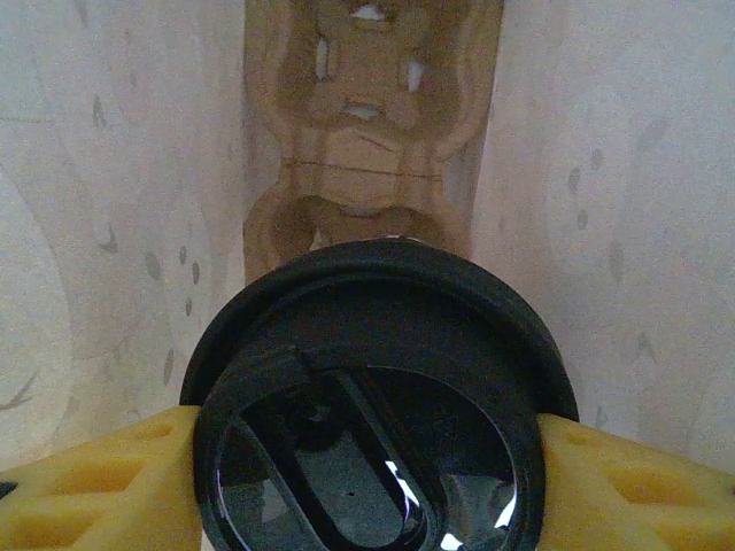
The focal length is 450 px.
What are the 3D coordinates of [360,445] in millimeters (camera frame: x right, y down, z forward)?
(-1, 30, 78)

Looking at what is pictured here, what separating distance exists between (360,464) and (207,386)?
37mm

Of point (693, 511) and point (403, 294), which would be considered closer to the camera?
point (693, 511)

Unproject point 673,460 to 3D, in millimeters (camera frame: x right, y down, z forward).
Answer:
(49, 29, 71)

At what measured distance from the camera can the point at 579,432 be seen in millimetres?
81

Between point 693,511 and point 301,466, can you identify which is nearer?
point 693,511

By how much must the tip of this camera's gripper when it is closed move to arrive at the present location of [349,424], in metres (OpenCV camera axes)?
(-0.004, -0.008, -0.017)

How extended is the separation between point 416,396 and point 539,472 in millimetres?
25

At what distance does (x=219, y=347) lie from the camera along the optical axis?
91mm

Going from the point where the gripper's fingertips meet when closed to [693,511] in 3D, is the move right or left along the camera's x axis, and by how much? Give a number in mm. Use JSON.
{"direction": "right", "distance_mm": 42}

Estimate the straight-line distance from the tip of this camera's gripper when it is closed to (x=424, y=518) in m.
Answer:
0.019

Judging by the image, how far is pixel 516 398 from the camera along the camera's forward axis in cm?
7.5

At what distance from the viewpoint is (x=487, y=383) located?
0.072 m

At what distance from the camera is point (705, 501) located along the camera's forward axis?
0.204 ft

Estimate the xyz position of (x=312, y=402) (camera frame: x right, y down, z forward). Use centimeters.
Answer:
(-0.9, 2.2, 7.7)

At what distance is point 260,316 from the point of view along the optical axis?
8.9cm

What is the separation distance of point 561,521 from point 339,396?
0.044 m

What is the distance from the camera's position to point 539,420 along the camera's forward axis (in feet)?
0.286

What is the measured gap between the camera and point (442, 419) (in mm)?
77

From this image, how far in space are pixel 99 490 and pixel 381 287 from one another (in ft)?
0.187

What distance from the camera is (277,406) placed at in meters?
0.077

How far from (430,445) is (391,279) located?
1.19 inches
